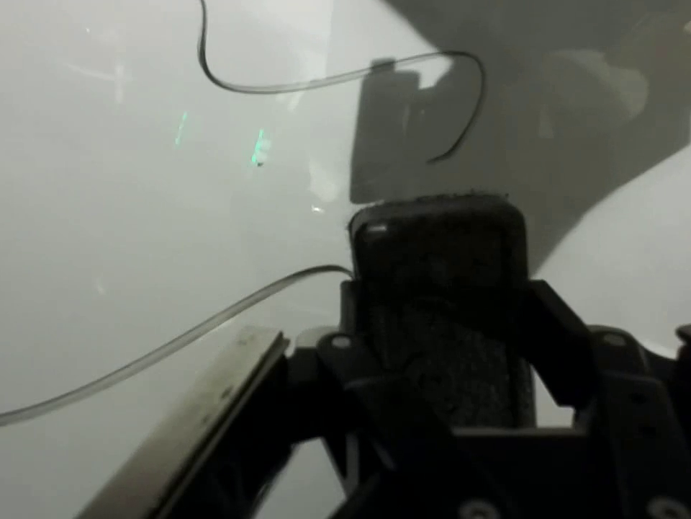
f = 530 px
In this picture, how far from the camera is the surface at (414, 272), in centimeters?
approximately 16.7 centimeters
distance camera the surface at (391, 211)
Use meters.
approximately 0.169 meters
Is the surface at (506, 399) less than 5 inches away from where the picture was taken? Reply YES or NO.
NO
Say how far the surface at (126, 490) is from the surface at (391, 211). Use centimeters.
approximately 11.2 centimeters
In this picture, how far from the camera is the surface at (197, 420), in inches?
approximately 3.8 inches
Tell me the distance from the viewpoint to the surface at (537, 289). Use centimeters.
approximately 15.5 centimeters
